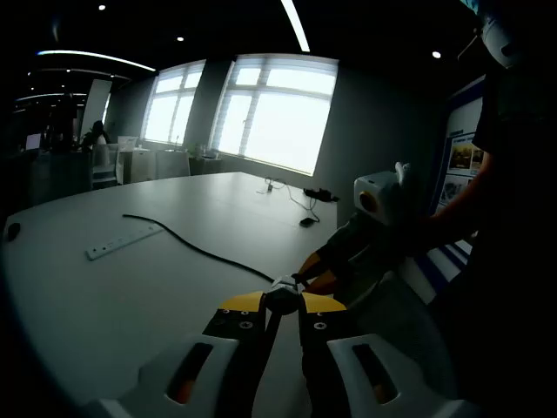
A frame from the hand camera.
In this photo, of the point at (x=295, y=156) and the point at (x=144, y=214), the more distant one is the point at (x=295, y=156).
In this photo, of the point at (x=428, y=192) and the point at (x=195, y=97), the more distant one is the point at (x=195, y=97).
In this photo, of the point at (x=422, y=151) and the point at (x=364, y=192), the more distant one is the point at (x=422, y=151).
The straight-line distance between the point at (x=428, y=192) and the point at (x=144, y=214) is 2.57 m.
The point at (x=138, y=289) sits 0.28 m from the camera.
The segment joining the point at (x=422, y=151) and the point at (x=295, y=156) has a length of 1.81 m.
The actual distance between the point at (x=364, y=192) and the point at (x=195, y=97) is close to 3.87 m.
